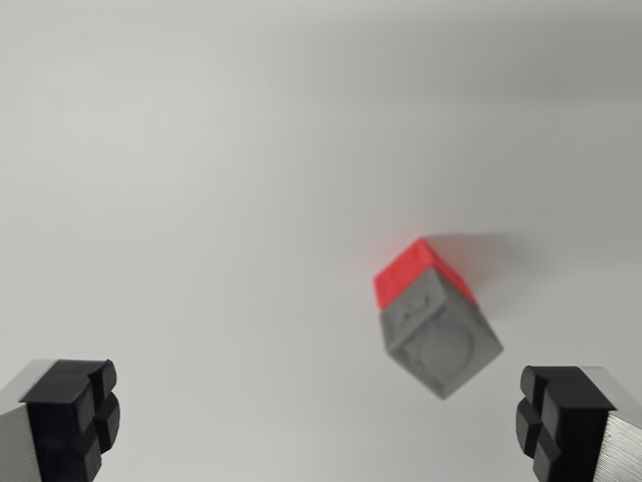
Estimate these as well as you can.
If I'm looking through this camera, how far away is pixel (94, 78)? Roughly is fine. Answer in a sentence. Pixel (94, 78) lies at roughly 38 cm from the camera.
What's the length of the vector from pixel (565, 382) to the grey cube at (442, 346)? Roughly is fine. Answer in a sentence. The segment joining pixel (565, 382) and the grey cube at (442, 346) has a length of 23 cm.
Camera-to-pixel (425, 210) range? Roughly is fine. Answer in a sentence. From the lens, pixel (425, 210) is about 41 cm away.
I'm checking: the white table at (201, 152) further than 27 cm from the camera? Yes.
Tell me which of the grey cube at (442, 346) and the red cube at (416, 269) is more distant from the lens. Answer in a sentence. Of the grey cube at (442, 346) and the red cube at (416, 269), the one with the larger depth is the red cube.
What's the z-distance of pixel (72, 147) from the camera? Roughly is fine. Answer in a sentence. The range from the camera to pixel (72, 147) is 39 cm.
Pixel (565, 382) is less than 4.6 cm from camera, true? No.
Measure the straight-line distance from pixel (72, 147) to the white table at (201, 152). Roughly is fine. Answer in a sentence. In the real scene, pixel (72, 147) and the white table at (201, 152) are separated by 10 cm, point to point.
